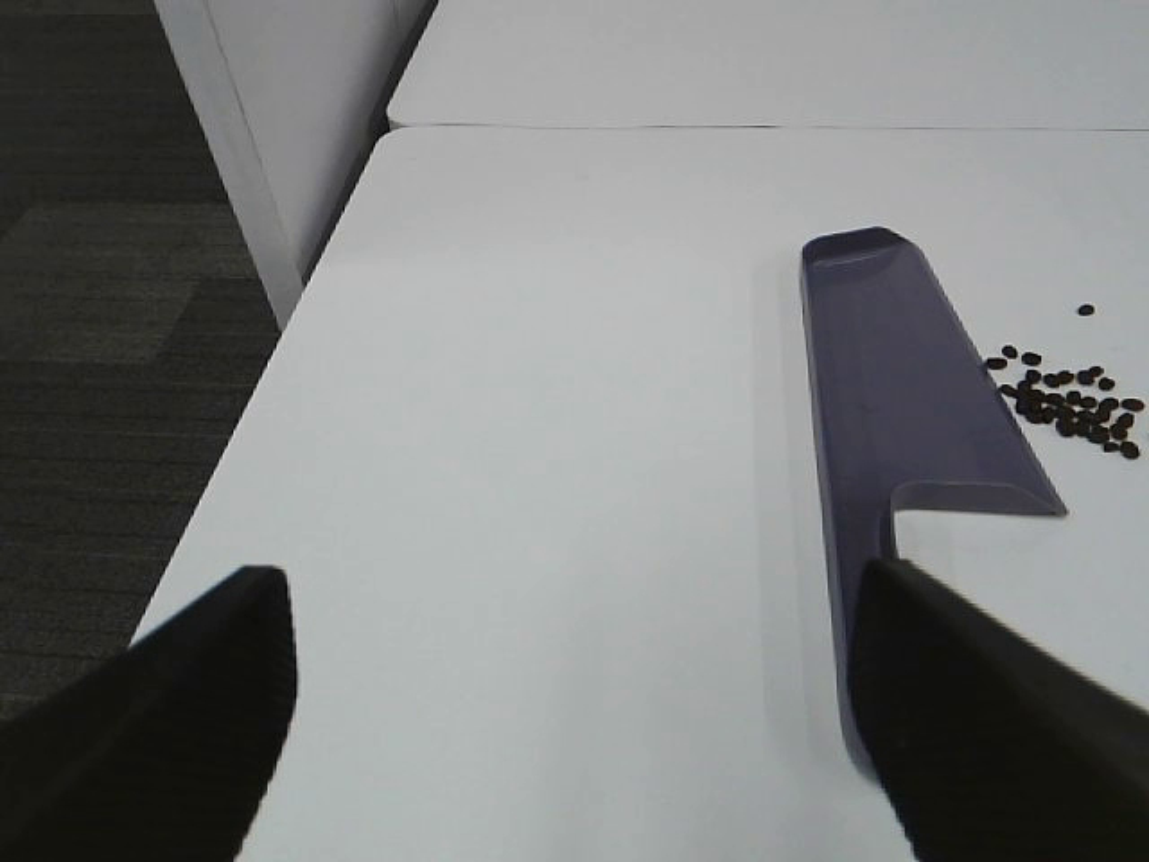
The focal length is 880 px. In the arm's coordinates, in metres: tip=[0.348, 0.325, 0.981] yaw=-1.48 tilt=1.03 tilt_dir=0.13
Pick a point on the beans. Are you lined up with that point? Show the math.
Beans: pixel (1070, 399)
Going straight down, the gripper lands: below the image
Gap right in the image ~ 0.258 m
Gap up in the image ~ 0.243 m
Image right, in the arm's axes = (cos(yaw), sin(yaw)) = (cos(-1.48), sin(-1.48)) = (0.091, -0.996)
Image up, in the arm's axes = (-sin(yaw), cos(yaw)) = (0.996, 0.091)
Move = gap right * image right + gap up * image up = 0.258 * (0.091, -0.996) + 0.243 * (0.996, 0.091) = (0.266, -0.235) m
Goal = tip + move = (0.348, 0.325) + (0.266, -0.235) = (0.614, 0.090) m
Distance to move = sqrt(0.266**2 + (-0.235)**2) = 0.355 m
Lined up (within 0.02 m)? 0.355 >= 0.02, so no
